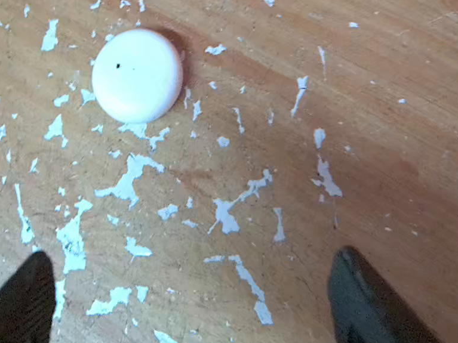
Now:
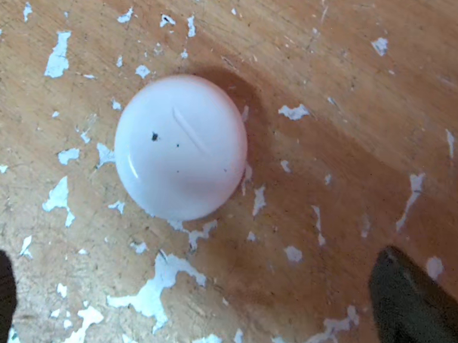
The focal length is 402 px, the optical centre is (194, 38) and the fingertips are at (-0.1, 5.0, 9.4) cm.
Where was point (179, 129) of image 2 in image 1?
[133, 58]
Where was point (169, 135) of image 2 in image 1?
[127, 63]
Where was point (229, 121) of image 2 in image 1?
[168, 52]
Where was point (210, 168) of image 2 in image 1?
[157, 81]
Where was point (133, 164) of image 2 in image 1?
[104, 89]
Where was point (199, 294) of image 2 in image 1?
[159, 178]
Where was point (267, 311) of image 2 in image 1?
[208, 182]
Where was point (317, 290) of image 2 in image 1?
[241, 162]
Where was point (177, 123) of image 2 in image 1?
[131, 55]
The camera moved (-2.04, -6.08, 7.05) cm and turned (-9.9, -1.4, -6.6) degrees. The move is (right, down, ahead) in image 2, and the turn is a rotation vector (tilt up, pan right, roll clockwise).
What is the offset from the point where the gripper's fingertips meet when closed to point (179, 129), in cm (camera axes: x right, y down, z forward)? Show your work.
Match in image 1: (133, 58)
Lens distortion: small
With the camera's turn undone = (133, 58) rotated by (9.9, 1.4, 6.6) degrees = (145, -18)
Shift in y = -18 - 129 = -147 px
Pixels from centre = -18 - 38 = -56 px
Depth = (focal length * move down - pixels from centre * move ahead) / shift = (402 * (-6.08) - (-56) * 7.05) / (-147) = (-2444.16 - (-394.8)) / (-147) = -2049.36 / (-147) = 13.9 cm
Right of the camera ~ -0.5 cm
Down from the camera ~ 2.9 cm
From the fingertips = (right, down, depth) - fingertips = (-0.5, 2.9, 13.9) - (-0.1, 5.0, 9.4) = (-0.4, -2.1, 4.5) cm
Would the fingertips close on that exact spot? no
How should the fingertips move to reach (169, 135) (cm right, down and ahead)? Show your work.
Match in image 1: (127, 63)
Lens distortion: small
With the camera's turn undone = (127, 63) rotated by (9.9, 1.4, 6.6) degrees = (138, -14)
Shift in y = -14 - 135 = -149 px
Pixels from centre = -14 - 38 = -52 px
Depth = (focal length * move down - pixels from centre * move ahead) / shift = (402 * (-6.08) - (-52) * 7.05) / (-149) = (-2444.16 - (-366.6)) / (-149) = -2077.56 / (-149) = 13.9 cm
Right of the camera ~ -0.8 cm
Down from the camera ~ 3.1 cm
From the fingertips = (right, down, depth) - fingertips = (-0.8, 3.1, 13.9) - (-0.1, 5.0, 9.4) = (-0.7, -1.9, 4.5) cm
Would the fingertips close on that exact spot? no
